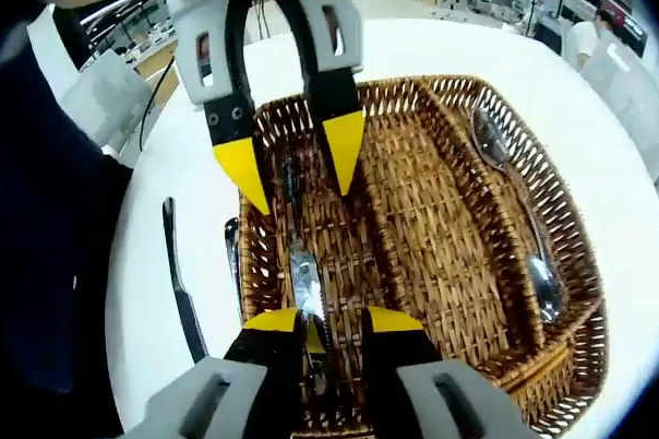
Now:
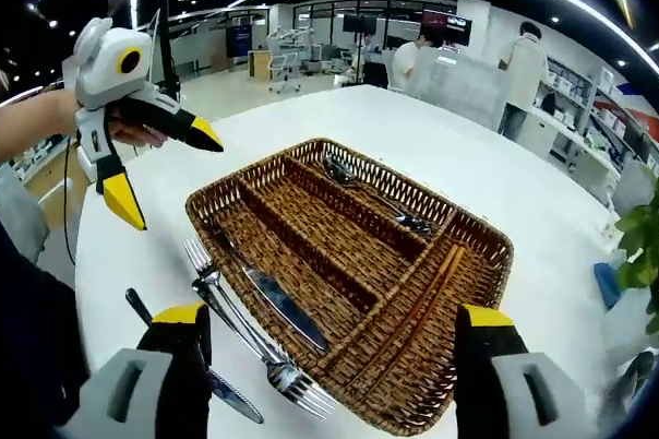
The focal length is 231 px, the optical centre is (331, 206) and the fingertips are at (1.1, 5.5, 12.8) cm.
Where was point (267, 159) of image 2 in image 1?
[393, 81]
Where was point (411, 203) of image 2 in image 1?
[561, 243]
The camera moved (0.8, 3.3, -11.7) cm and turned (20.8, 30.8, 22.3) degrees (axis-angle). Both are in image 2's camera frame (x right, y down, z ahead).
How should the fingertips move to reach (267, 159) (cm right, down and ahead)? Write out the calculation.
In image 1: (393, 81)
Lens distortion: too large to triangulate
Depth by eye ≈ 33.0 cm
Right of the camera ≈ -9.5 cm
Down from the camera ≈ -6.9 cm
From the fingertips = (right, down, depth) - fingertips = (-9.5, -6.9, 33.0) - (1.1, 5.5, 12.8) = (-10.6, -12.4, 20.2) cm
Between the fingers? no
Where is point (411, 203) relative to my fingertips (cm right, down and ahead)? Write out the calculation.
In image 1: (561, 243)
Lens distortion: too large to triangulate
Depth by eye ≈ 31.5 cm
Right of the camera ≈ 11.5 cm
Down from the camera ≈ -0.3 cm
From the fingertips = (right, down, depth) - fingertips = (11.5, -0.3, 31.5) - (1.1, 5.5, 12.8) = (10.4, -5.8, 18.7) cm
Between the fingers? no
